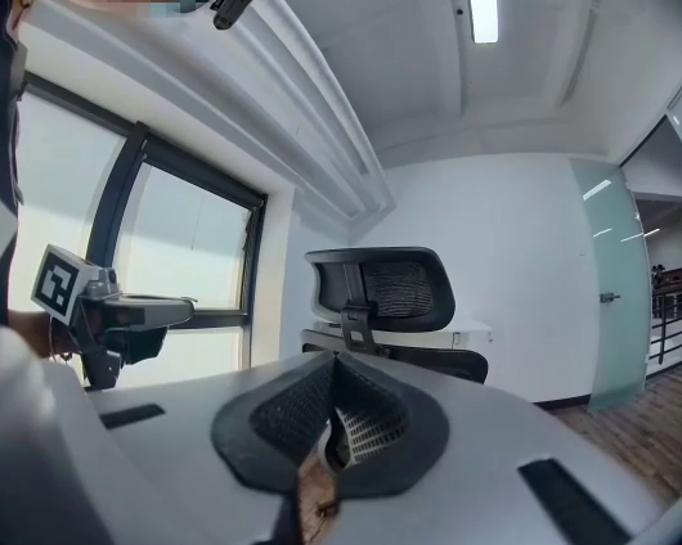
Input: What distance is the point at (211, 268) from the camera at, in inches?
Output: 43 in
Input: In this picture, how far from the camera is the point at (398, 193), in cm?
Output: 197 cm
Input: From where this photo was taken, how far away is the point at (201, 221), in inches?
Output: 40 in
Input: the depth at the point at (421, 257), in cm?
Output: 32 cm
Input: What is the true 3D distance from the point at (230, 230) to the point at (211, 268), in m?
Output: 0.29 m
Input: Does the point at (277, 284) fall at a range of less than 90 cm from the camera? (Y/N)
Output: N
